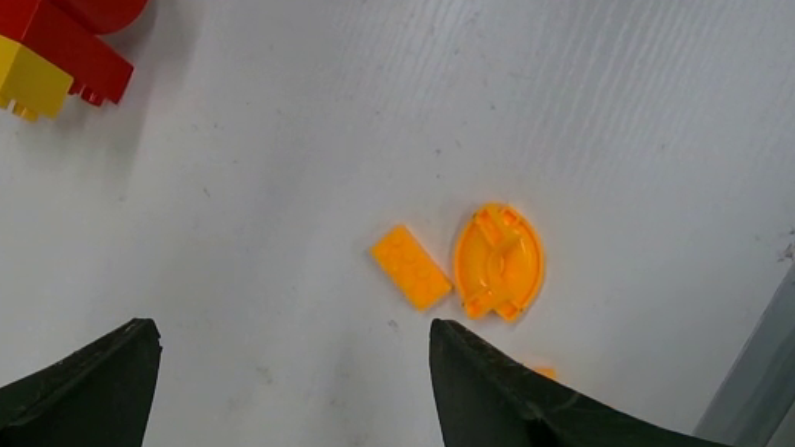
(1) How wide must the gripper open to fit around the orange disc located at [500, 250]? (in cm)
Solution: Maybe 3.2 cm.
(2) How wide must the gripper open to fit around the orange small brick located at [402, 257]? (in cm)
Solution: Maybe 1.6 cm.
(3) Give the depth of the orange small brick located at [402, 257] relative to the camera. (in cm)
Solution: The depth is 23.2 cm.
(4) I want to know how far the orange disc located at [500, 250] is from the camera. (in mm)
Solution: Looks like 217 mm.
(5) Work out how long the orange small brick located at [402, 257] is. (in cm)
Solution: Maybe 3.2 cm.
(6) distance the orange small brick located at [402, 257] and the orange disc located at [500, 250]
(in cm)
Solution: About 3.7 cm, straight-line.
